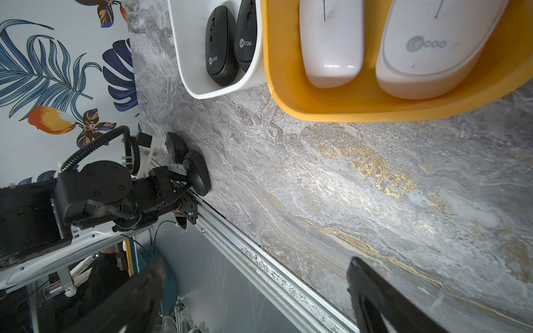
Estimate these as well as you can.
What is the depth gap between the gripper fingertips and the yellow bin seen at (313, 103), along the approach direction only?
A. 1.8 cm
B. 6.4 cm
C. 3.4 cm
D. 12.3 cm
D.
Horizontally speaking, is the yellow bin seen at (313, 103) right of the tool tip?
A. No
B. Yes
B.
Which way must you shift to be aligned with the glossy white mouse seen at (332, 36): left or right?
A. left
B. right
B.
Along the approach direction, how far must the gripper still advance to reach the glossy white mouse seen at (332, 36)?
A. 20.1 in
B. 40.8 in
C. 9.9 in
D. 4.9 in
D.
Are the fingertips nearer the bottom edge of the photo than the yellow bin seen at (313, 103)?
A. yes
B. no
A.
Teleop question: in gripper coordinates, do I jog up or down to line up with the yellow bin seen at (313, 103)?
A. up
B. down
A.
